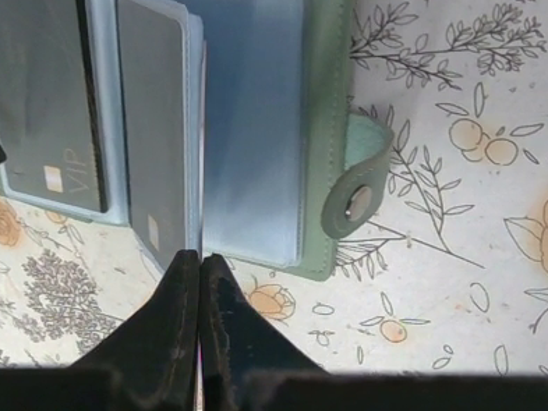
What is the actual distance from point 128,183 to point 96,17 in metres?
0.061

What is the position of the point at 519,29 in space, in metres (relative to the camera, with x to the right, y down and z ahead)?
(0.062, -0.045, 0.160)

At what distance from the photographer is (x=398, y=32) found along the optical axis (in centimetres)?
17.1

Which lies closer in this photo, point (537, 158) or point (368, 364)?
point (537, 158)

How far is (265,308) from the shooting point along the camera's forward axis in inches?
9.34

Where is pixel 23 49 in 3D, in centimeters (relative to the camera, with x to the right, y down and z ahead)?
(-9.4, -5.8, 21.4)

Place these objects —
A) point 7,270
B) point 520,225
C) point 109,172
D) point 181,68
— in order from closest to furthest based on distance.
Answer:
point 181,68, point 520,225, point 109,172, point 7,270

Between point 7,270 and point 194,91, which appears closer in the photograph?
point 194,91

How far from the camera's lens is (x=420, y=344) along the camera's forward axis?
216 mm

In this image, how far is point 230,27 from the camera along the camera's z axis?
0.585 feet

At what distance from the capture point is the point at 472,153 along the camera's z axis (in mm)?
179

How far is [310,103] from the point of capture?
183 mm

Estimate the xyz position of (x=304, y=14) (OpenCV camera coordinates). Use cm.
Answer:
(0.8, -5.4, 17.1)

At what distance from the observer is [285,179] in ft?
0.642

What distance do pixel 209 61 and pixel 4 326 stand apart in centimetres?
22.0

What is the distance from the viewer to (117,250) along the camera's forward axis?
0.842ft

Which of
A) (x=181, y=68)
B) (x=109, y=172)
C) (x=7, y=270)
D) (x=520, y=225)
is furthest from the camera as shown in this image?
(x=7, y=270)

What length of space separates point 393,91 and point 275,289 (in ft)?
0.295

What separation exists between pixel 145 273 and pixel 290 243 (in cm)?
8.0

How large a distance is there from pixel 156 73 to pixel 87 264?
127 mm

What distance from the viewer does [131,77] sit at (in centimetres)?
19.2

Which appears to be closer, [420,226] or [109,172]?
[420,226]

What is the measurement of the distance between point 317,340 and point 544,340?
0.077m
